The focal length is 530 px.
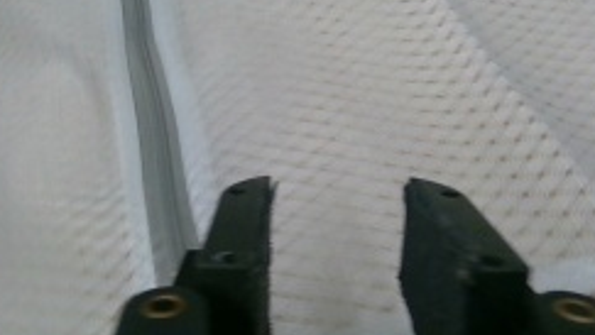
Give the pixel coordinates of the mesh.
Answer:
(503, 47)

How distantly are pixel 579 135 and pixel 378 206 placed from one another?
6.9 centimetres

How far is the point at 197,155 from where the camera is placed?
18.7 cm

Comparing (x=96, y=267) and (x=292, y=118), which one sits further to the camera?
(x=292, y=118)

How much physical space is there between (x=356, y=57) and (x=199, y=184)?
0.248ft

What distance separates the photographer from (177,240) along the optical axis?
16.9 centimetres

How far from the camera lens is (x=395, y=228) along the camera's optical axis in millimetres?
162

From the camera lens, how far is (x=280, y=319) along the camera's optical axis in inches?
5.96

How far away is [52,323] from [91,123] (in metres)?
0.077

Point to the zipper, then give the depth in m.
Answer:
(140,47), 0.221 m

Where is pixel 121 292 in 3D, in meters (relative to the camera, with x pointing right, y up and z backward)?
(-0.054, -0.038, -0.161)

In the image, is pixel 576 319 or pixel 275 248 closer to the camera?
pixel 576 319

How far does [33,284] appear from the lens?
6.63 inches

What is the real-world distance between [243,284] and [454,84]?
139 mm

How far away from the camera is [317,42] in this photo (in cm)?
20.8

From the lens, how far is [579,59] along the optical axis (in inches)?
7.42

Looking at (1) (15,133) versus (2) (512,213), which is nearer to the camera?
(2) (512,213)

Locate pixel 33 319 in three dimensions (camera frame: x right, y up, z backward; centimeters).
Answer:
(-8.2, -4.7, -16.2)

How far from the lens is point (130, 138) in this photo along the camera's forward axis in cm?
19.4
